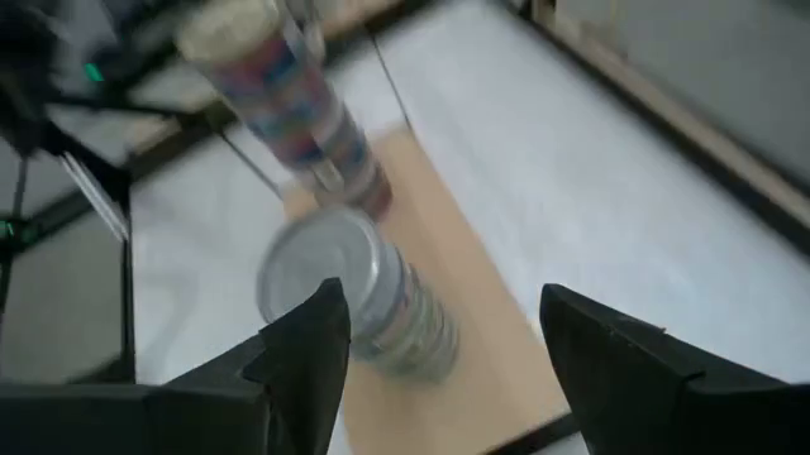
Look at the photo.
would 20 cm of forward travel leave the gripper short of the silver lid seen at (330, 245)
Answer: nope
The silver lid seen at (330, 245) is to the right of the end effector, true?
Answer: nope
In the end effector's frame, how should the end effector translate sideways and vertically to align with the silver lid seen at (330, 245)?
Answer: left: 5.7 cm; down: 3.8 cm
